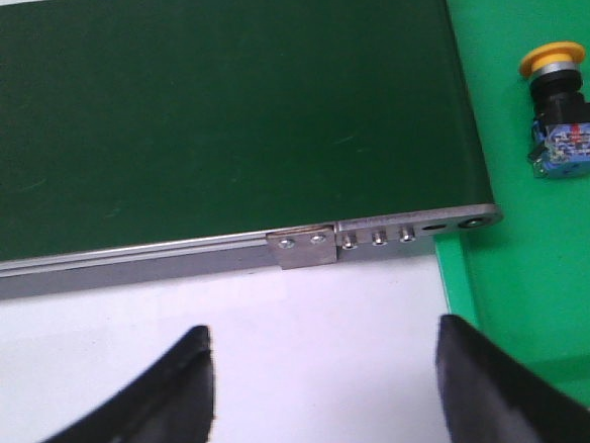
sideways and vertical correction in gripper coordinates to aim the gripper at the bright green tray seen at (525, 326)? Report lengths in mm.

Right 114 millimeters, down 86 millimeters.

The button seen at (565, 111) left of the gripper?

No.

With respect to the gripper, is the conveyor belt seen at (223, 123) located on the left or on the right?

Left.

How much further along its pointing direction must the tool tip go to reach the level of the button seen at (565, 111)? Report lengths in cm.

Approximately 19.8 centimeters.

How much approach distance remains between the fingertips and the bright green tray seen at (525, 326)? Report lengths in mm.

Approximately 151 millimeters.

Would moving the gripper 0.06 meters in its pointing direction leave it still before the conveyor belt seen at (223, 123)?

Yes.

